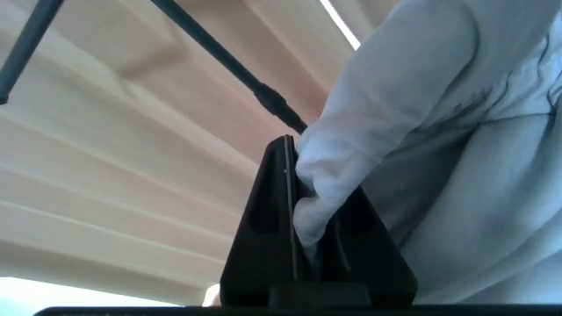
Prompt: How much distance separates the camera from pixel (x=293, y=24)?
Response: 52.0 cm

Prompt: Estimate depth: pixel (x=132, y=146).
Response: 66.5 cm

Prompt: Which has more distance from the camera: pixel (x=121, y=91) or pixel (x=154, y=137)?
Response: pixel (x=154, y=137)

Prompt: Estimate the camera's range to pixel (x=22, y=125).
Response: 58.5 cm

Prompt: how far between pixel (x=22, y=125) and pixel (x=96, y=123)
Response: 14.2 cm

